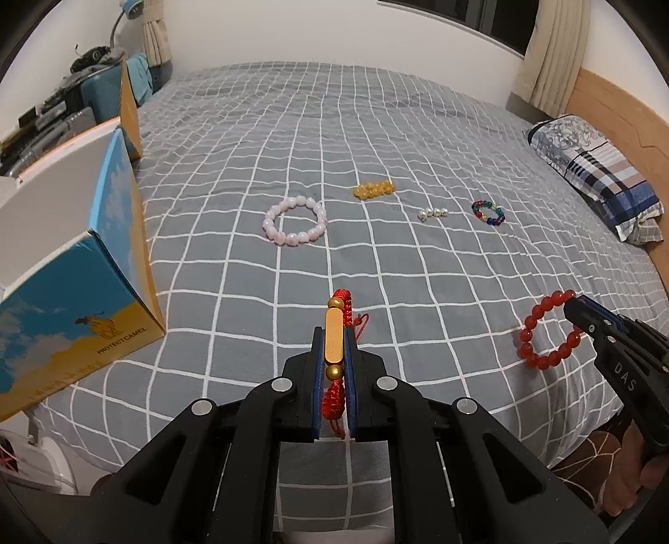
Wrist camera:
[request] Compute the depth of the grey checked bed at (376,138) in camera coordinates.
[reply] Approximately 483 mm.
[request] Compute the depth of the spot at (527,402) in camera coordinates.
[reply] Approximately 162 mm.
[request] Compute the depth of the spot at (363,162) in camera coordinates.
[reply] Approximately 383 mm.
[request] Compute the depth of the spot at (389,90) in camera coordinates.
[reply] Approximately 765 mm.
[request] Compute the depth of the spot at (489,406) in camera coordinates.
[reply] Approximately 163 mm.
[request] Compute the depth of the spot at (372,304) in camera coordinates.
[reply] Approximately 225 mm.
